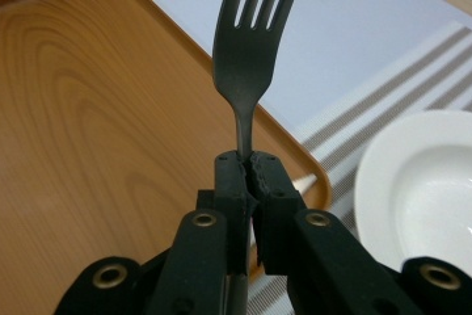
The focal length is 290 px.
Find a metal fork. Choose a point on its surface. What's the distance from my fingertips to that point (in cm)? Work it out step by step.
Where the fingertips would meet: at (243, 173), depth ≈ 11.2 cm
Metal fork: at (245, 41), depth ≈ 10.2 cm
Ahead = object depth − fingertip depth = 10.2 − 11.2 = -1.0 cm
Right of the fingertips ≈ 0.0 cm
Down from the fingertips ≈ -4.8 cm
Total distance = √(ahead² + right² + down²) = √((-1.0)² + 0.0² + (-4.8)²) = 4.9 cm
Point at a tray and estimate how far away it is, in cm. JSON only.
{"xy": [89, 125], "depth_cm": 24.4}
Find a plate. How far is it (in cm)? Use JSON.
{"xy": [426, 185], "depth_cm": 23.4}
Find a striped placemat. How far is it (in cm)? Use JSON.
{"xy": [445, 76], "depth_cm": 30.7}
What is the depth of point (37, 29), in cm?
29.5
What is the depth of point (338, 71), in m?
0.300
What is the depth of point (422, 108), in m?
0.282
